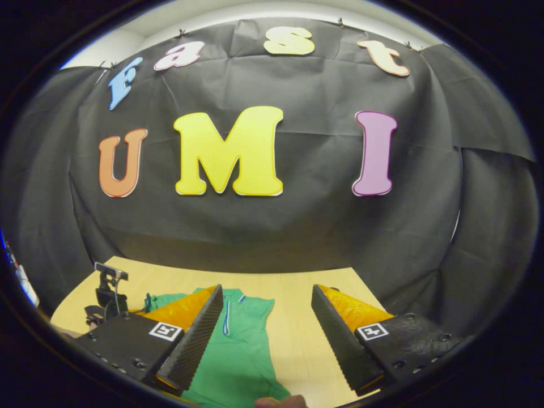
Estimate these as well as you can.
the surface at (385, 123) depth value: 45.3 centimetres
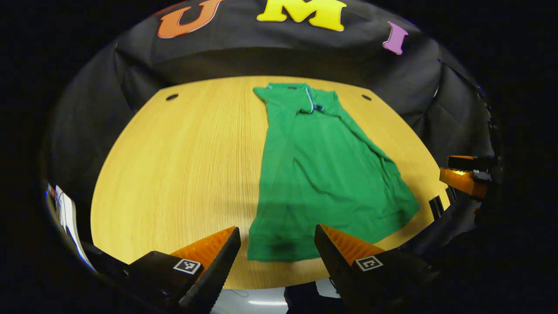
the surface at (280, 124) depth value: 27.7 centimetres
